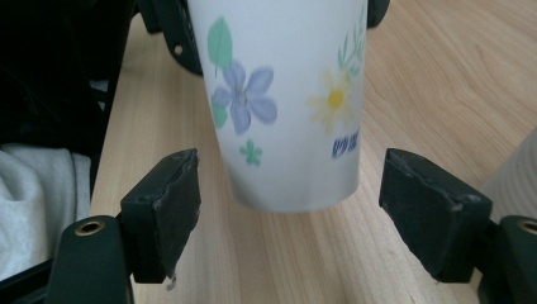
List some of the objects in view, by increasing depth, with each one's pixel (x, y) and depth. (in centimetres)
white ribbed cup: [512, 189]; 12.3 cm
light grey cloth: [43, 191]; 23.1 cm

